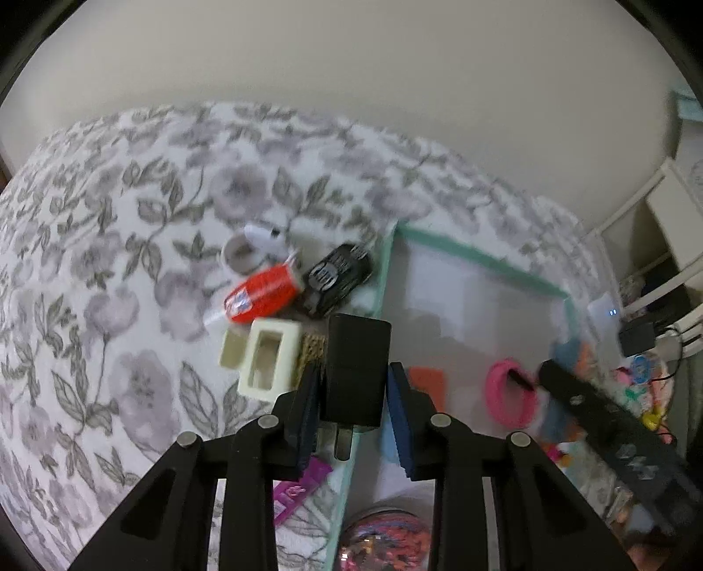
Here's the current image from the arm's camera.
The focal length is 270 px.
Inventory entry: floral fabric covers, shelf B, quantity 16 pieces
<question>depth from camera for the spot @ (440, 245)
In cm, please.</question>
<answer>22.4 cm.</answer>
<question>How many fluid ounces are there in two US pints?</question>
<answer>There are 32 US fluid ounces in two US pints.</answer>
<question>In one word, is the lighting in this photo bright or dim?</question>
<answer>Dim</answer>
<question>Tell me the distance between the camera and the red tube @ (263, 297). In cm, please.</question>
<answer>16.3 cm.</answer>
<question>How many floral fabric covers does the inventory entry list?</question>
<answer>The entry lists 16 pieces.</answer>
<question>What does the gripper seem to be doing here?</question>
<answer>Picking up or moving a small black object</answer>
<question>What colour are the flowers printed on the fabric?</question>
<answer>Greyish purple</answer>
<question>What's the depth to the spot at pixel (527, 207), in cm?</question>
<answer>33.1 cm.</answer>
